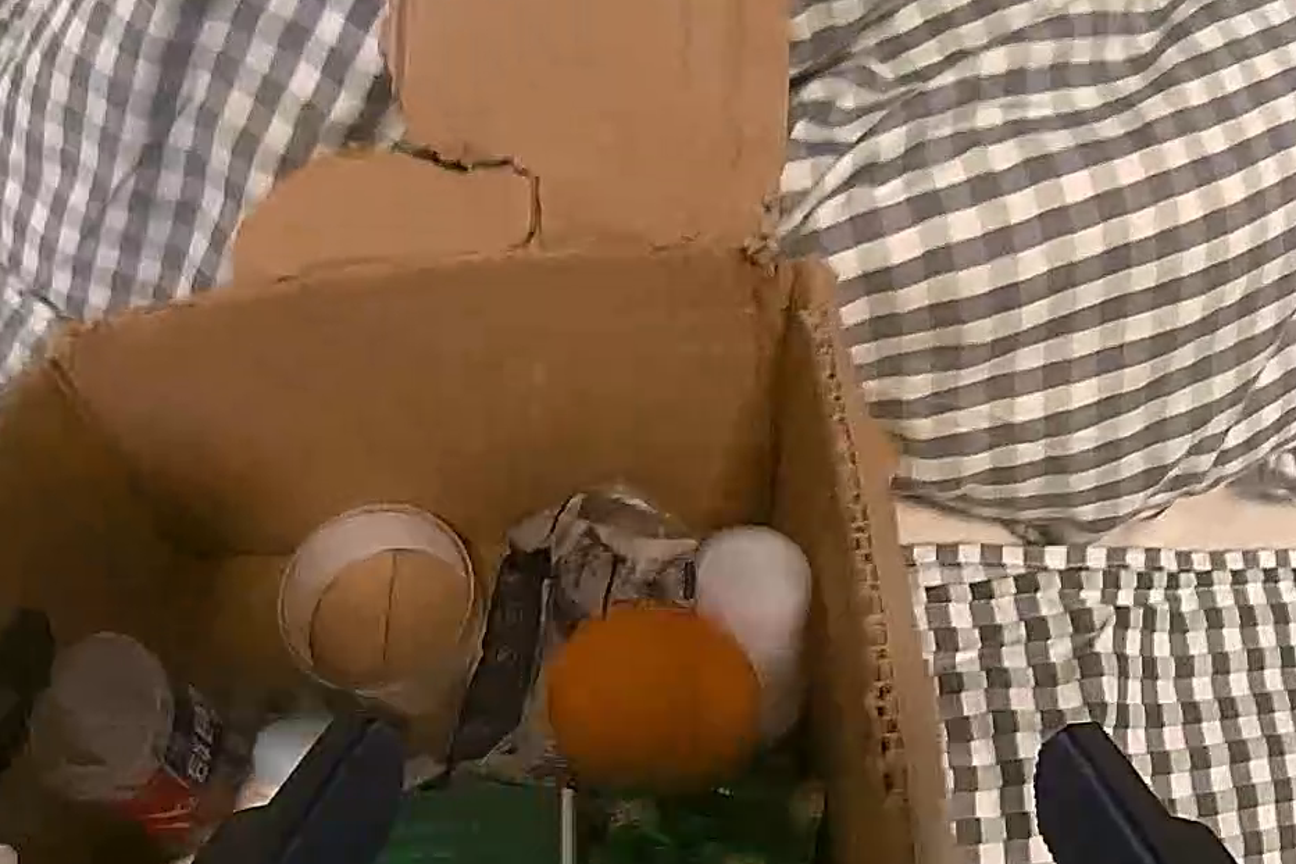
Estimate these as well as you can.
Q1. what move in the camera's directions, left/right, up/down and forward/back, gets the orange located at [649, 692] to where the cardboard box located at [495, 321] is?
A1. left: 5.4 centimeters, up: 10.6 centimeters, forward: 5.3 centimeters

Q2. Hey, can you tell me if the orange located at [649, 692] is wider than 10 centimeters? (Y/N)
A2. N

